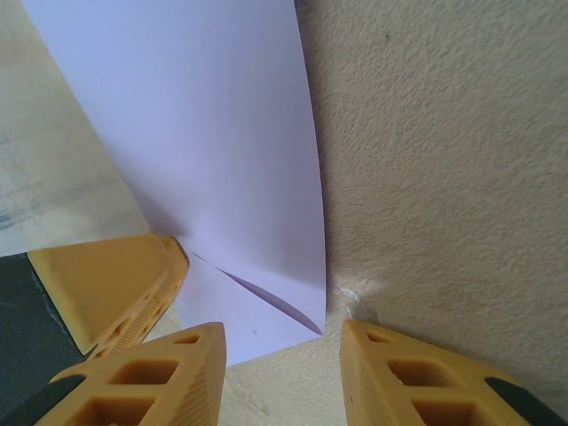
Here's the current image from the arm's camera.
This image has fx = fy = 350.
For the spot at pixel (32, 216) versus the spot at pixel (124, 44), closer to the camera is the spot at pixel (124, 44).
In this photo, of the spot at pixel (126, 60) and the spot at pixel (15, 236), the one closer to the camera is the spot at pixel (126, 60).
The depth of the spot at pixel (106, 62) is 12.1 centimetres.
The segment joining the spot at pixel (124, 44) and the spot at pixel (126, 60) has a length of 0.5 centimetres.
